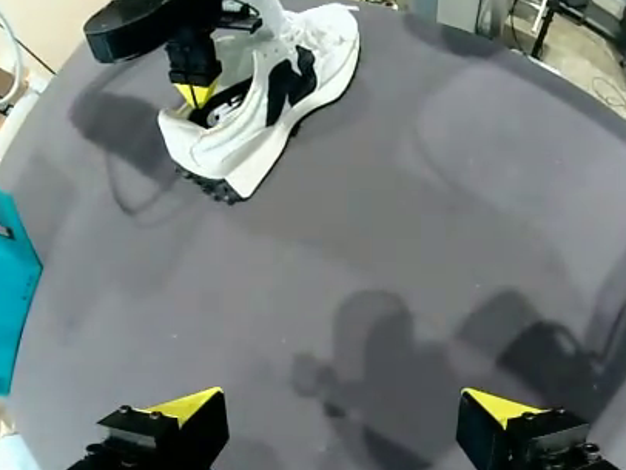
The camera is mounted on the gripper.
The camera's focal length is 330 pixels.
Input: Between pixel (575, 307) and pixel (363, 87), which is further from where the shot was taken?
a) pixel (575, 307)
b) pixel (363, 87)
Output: b)
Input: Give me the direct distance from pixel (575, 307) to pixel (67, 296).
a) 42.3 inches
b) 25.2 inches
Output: b)
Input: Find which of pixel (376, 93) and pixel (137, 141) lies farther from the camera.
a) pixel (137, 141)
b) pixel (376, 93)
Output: a)
